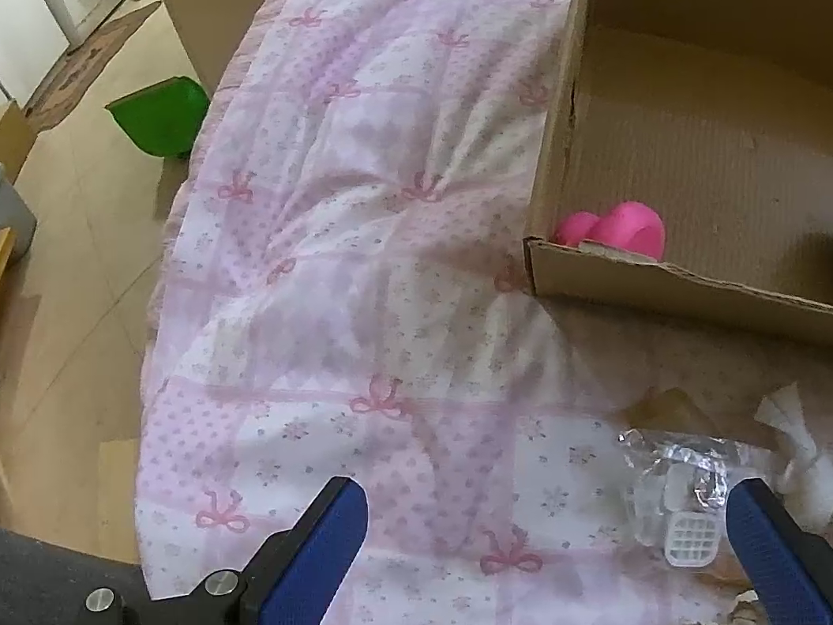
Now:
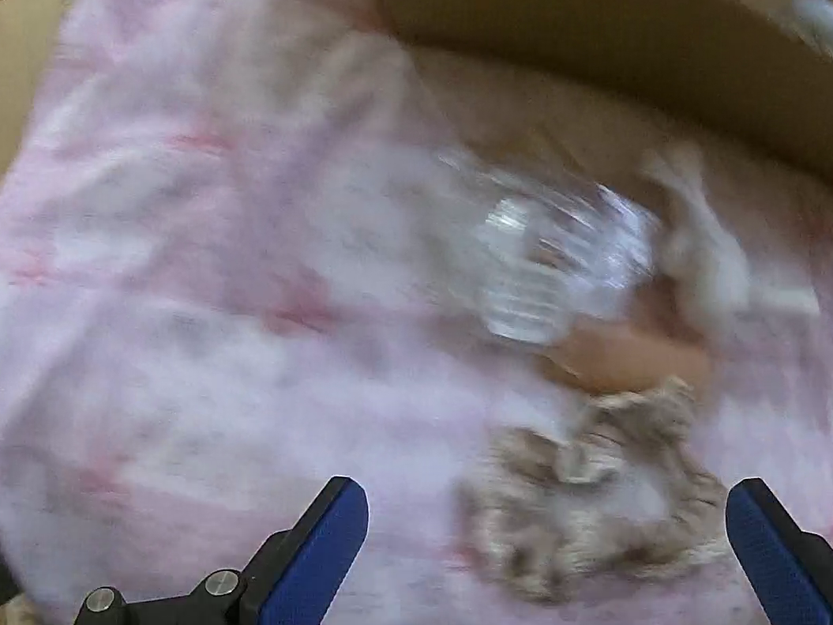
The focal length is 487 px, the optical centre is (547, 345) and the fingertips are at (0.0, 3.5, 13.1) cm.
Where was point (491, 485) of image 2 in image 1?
out of view
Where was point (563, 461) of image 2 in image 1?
out of view
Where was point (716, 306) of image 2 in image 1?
[817, 516]
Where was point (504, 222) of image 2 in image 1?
[669, 486]
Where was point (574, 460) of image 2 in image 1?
out of view
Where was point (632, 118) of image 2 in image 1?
[737, 358]
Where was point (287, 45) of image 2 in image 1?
[447, 315]
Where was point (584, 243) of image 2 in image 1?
[723, 489]
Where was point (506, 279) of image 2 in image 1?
[676, 527]
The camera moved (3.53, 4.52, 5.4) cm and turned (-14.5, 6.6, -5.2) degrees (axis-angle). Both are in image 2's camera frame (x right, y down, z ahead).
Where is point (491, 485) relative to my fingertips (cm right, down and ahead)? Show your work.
In image 1: out of view, so can't triangulate
Estimated depth ≈ 13.3 cm
Right of the camera ≈ -1.6 cm
Down from the camera ≈ 4.0 cm
Offset = (right, down, depth) - fingertips = (-1.6, 4.0, 13.3) - (0.0, 3.5, 13.1) = (-1.6, 0.5, 0.2) cm
If I closed now, would that point be between the fingertips? yes
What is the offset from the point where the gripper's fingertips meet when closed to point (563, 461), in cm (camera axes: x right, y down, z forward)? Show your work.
In image 1: out of view, so can't triangulate
Estimated depth ≈ 13.6 cm
Right of the camera = (x - centre x) · depth / focal length = (563 - 547) · 13.6 / 487 = 0.4 cm
Down from the camera = (y - centre y) · depth / focal length = (461 - 345) · 13.6 / 487 = 3.2 cm
Offset = (right, down, depth) - fingertips = (0.4, 3.2, 13.6) - (0.0, 3.5, 13.1) = (0.4, -0.3, 0.5) cm
If I closed now, would that point be between the fingertips? maybe
